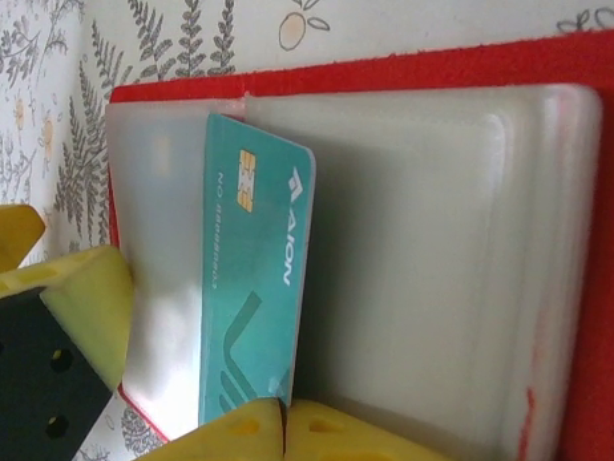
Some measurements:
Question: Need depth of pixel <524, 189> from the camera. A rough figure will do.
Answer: Roughly 7 centimeters.

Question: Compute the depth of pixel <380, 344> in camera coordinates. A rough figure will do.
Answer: Roughly 9 centimeters.

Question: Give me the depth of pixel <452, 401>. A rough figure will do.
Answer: Roughly 8 centimeters.

